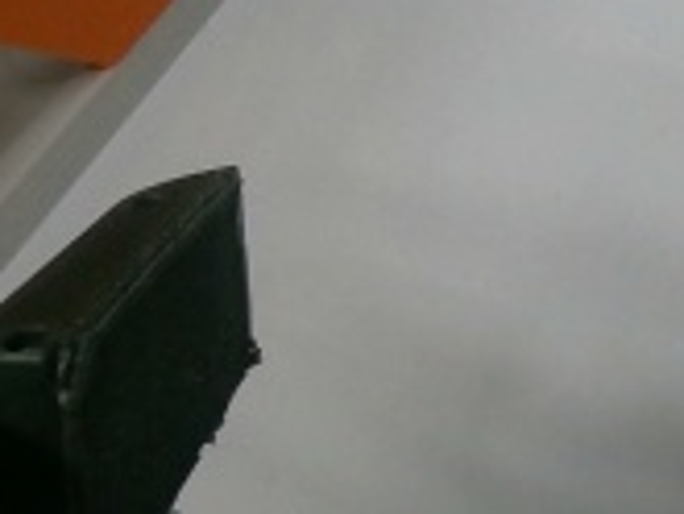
which is nearer, point (557, 72) or point (97, 250)
Answer:
point (97, 250)
Give the range difference of point (267, 155) relative to point (209, 466).
Answer:
roughly 3.6 centimeters
Which is nearest the camera out of point (507, 109) and point (308, 458)?
Answer:
point (308, 458)
What depth would a depth sensor at the camera report for point (118, 375)?
Answer:
roughly 7.7 centimeters
